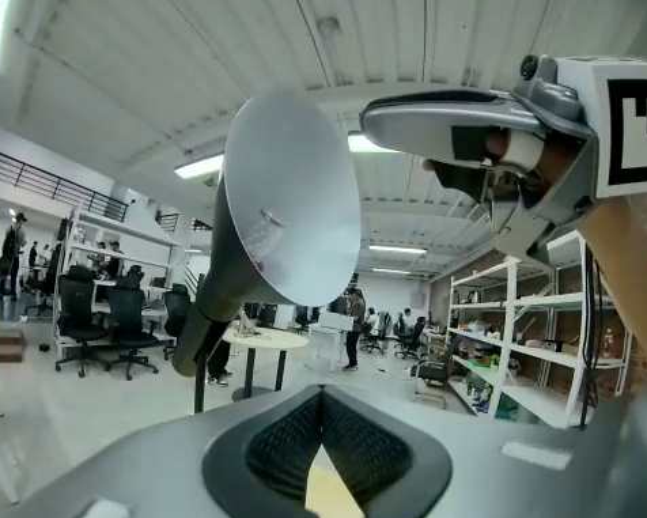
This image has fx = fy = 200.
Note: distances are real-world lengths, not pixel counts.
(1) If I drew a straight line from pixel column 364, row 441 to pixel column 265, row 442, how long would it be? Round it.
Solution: 0.04 m
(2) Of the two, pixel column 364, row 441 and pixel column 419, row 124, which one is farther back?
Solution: pixel column 419, row 124
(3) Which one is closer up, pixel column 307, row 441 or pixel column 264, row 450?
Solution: pixel column 264, row 450
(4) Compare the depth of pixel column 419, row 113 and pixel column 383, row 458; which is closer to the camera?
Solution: pixel column 383, row 458
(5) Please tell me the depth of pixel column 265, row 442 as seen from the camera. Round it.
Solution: 0.06 m
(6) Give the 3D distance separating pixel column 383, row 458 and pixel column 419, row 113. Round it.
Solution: 0.16 m
